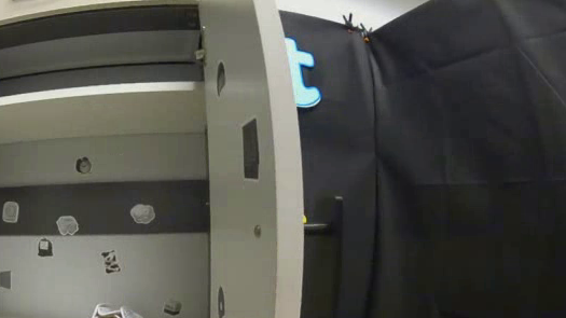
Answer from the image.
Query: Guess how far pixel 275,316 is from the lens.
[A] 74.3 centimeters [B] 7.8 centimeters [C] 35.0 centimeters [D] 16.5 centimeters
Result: D
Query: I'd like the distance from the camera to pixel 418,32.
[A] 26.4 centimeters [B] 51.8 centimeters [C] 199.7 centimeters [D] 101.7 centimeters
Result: D
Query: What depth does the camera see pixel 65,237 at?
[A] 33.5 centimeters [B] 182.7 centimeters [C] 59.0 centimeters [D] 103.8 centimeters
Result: C
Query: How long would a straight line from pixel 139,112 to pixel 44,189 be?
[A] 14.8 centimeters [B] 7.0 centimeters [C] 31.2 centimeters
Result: C
